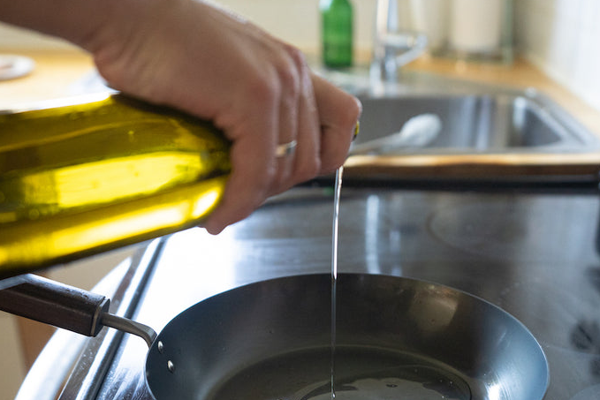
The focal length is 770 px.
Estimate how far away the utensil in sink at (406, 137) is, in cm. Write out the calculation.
Edge pixels: (350, 154), (437, 115)
True size ≈ 16.6 cm
Size in the image = √((437 − 350)² + (154 − 115)²) = 95 px
Depth = focal length × true size / size in the image = 770 × 16.6 / 95 = 134.5 cm
